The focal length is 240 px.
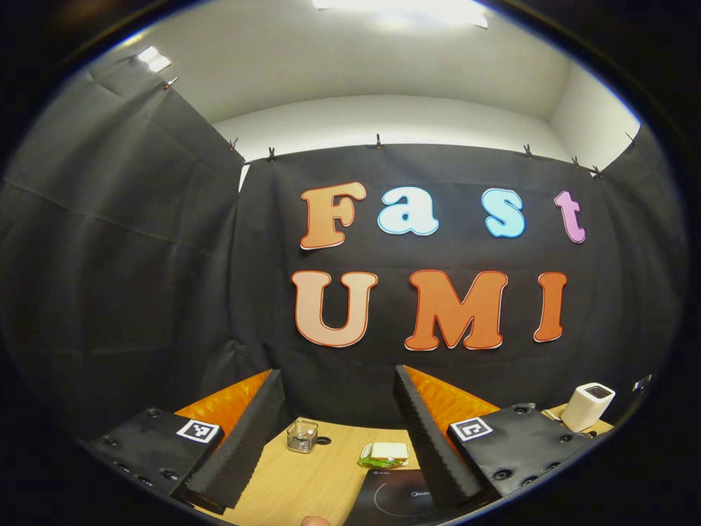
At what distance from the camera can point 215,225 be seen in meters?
0.869

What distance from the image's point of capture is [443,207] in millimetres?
841

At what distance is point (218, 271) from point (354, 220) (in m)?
0.609

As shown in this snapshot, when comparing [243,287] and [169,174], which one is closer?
[169,174]

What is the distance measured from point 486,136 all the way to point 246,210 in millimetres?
2148

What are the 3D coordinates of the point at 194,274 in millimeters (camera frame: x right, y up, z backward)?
(-559, -48, -711)

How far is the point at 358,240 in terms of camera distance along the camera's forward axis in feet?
2.947

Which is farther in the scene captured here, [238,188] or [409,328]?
[238,188]

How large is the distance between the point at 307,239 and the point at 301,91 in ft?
7.004

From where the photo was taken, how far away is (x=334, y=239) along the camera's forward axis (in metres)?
0.926

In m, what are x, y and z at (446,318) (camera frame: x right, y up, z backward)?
(0.337, -0.217, -0.746)

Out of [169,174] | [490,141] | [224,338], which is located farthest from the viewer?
[490,141]

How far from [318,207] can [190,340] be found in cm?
79.0

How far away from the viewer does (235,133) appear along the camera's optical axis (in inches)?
82.09

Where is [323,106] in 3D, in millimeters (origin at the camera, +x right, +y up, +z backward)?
(-236, 1850, -1909)

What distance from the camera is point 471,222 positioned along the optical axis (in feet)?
2.624

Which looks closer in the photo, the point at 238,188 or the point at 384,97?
the point at 238,188

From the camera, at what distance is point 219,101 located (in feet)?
5.631

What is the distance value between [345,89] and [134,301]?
2.608 meters

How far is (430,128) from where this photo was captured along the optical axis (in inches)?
67.23

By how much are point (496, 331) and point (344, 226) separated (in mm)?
745

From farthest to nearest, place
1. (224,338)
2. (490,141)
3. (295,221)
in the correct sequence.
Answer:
(490,141) → (295,221) → (224,338)

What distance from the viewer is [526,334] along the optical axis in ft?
2.101
